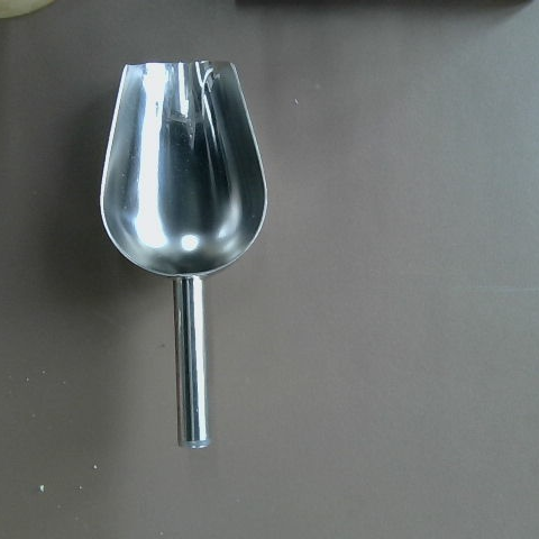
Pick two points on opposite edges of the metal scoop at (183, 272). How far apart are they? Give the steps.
Actual size: about 23.3 cm
Edge pixels: (183, 63), (183, 445)
Size in pixels = 445 - 63 = 382 px
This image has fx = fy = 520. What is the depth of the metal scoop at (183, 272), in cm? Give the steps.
Depth = focal length * actual size / size in pixels = 520 * 23.3 / 382 = 31.7 cm
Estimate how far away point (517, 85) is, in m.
0.35
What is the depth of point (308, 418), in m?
0.34
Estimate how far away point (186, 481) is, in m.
0.34
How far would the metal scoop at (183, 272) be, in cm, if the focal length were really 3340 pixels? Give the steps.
Depth = focal length * actual size / size in pixels = 3340 * 23.3 / 382 = 203.7 cm
